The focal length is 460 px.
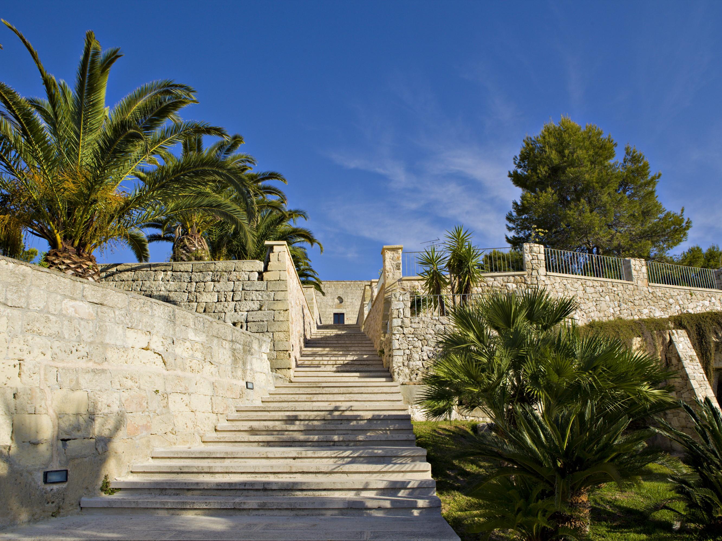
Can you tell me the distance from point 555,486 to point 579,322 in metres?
10.5

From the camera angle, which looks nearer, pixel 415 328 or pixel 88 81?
pixel 88 81

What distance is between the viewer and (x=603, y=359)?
5.69 metres

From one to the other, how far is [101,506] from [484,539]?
4.01 metres

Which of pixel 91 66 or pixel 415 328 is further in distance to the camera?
pixel 415 328

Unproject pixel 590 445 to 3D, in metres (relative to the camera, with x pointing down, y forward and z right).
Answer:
(1.75, 4.55, 2.29)

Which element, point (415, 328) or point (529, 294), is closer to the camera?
point (529, 294)

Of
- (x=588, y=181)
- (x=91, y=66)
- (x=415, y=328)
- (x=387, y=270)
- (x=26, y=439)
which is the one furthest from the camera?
(x=588, y=181)

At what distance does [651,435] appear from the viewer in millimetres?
4792

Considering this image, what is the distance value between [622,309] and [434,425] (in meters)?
8.70

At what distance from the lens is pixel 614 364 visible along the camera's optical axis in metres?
5.69

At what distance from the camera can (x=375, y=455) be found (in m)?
6.34

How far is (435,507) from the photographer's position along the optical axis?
5.11 metres

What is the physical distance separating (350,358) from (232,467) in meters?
6.18

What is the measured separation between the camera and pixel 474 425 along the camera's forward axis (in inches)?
383

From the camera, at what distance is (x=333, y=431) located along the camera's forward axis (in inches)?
292

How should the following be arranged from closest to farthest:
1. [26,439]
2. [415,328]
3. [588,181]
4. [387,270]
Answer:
1. [26,439]
2. [415,328]
3. [387,270]
4. [588,181]

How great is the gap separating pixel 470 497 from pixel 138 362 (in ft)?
14.8

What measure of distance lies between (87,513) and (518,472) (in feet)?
14.7

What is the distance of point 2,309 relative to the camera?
435cm

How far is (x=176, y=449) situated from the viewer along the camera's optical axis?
6333 mm

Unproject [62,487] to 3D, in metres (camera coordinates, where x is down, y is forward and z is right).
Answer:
(2.19, 4.67, -3.00)

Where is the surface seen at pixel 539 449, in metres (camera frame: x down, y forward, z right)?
(1.81, 4.60, 1.80)
